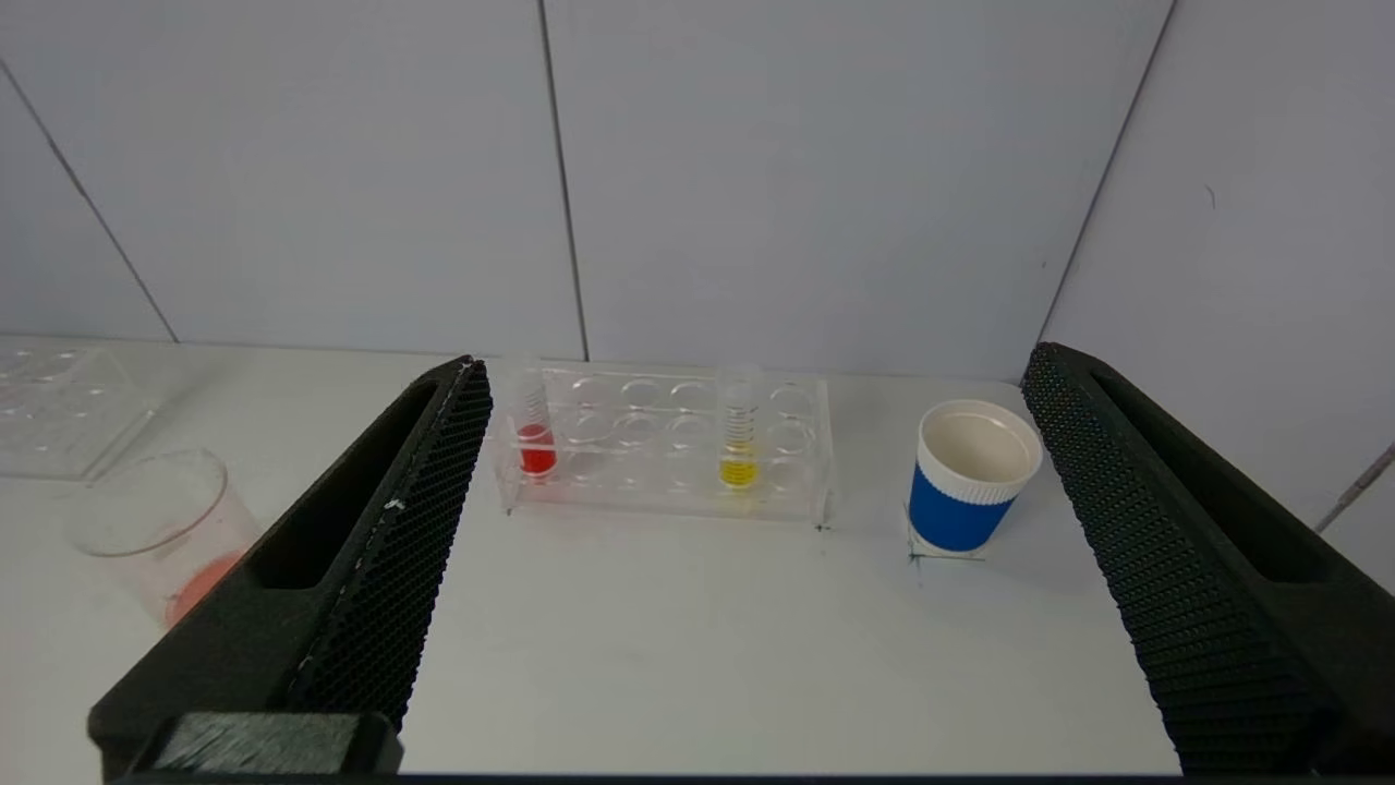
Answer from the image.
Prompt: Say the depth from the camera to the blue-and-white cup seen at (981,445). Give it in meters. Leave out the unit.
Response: 0.480

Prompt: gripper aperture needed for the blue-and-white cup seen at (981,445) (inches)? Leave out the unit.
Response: 2.6

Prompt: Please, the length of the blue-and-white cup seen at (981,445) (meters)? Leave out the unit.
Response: 0.103

